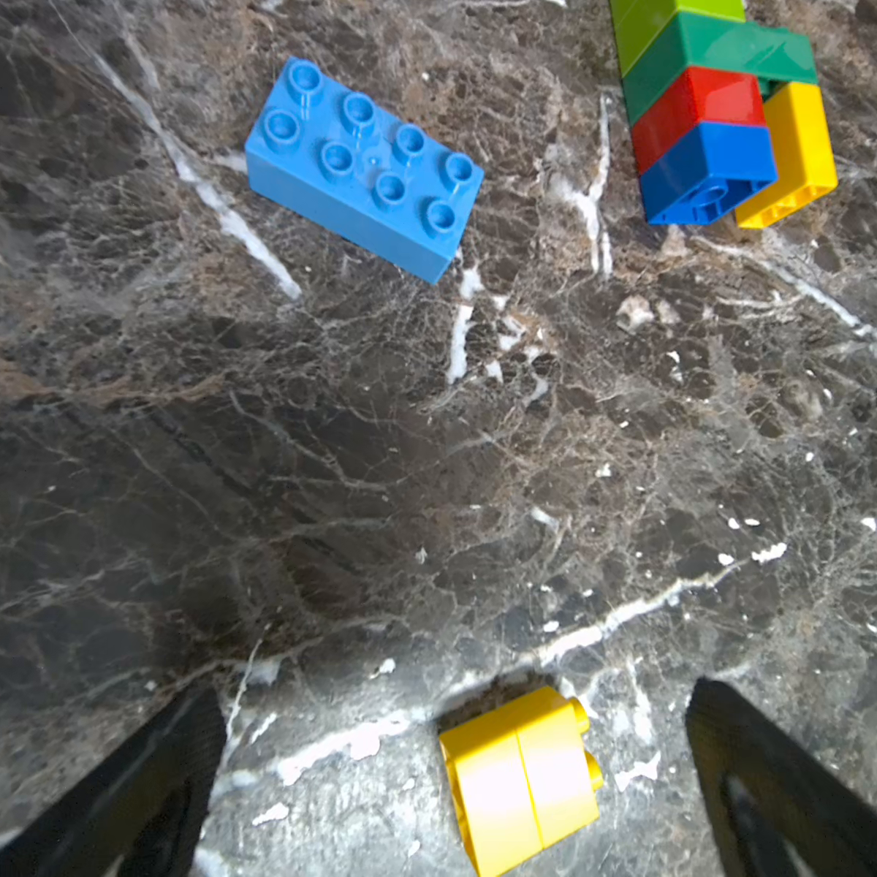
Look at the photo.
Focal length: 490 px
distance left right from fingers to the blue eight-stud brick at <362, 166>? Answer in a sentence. The horizontal offset in the image from the tool tip to the blue eight-stud brick at <362, 166> is 0.025m to the left.
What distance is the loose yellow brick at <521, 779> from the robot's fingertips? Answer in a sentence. From the fingertips, the distance to the loose yellow brick at <521, 779> comes to 0.063m.
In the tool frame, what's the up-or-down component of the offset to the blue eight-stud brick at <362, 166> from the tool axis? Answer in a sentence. Seen from the wrist camera, the blue eight-stud brick at <362, 166> sits off the gripper axis vertically, at 0.086m up.
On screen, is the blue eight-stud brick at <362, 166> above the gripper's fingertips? Yes.
